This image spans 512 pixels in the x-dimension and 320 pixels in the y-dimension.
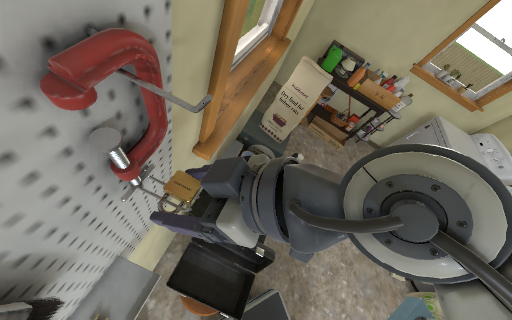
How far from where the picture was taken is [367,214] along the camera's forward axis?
0.093 m

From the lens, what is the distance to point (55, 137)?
13.1 centimetres

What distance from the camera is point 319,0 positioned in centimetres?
218.5

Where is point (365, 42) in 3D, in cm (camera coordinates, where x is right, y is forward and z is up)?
(136.3, 231.7, 146.2)

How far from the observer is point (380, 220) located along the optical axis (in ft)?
0.263

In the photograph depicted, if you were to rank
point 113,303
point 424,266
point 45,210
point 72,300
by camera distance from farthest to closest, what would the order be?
1. point 113,303
2. point 72,300
3. point 45,210
4. point 424,266

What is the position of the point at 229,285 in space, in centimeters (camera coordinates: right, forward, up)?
(-14.9, 104.4, -70.4)

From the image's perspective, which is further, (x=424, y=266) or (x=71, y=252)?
(x=71, y=252)

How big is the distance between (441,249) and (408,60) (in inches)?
123.28

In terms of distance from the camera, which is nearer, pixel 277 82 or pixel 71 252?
pixel 71 252

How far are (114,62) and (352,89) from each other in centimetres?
265.1

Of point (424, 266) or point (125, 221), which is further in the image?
point (125, 221)

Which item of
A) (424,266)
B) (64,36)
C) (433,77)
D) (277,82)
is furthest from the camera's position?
(277,82)

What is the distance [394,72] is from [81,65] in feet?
10.516

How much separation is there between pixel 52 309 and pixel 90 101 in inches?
9.01

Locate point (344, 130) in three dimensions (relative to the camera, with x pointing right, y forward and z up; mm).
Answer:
(1319, 2774, 440)

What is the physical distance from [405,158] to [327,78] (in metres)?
1.097

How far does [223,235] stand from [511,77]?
3.704 meters

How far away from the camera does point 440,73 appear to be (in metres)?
2.262

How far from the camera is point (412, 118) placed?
2765 millimetres

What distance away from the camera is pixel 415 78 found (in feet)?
7.882

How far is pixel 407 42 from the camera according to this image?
7.156 feet

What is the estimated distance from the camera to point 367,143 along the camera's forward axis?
3.153 meters
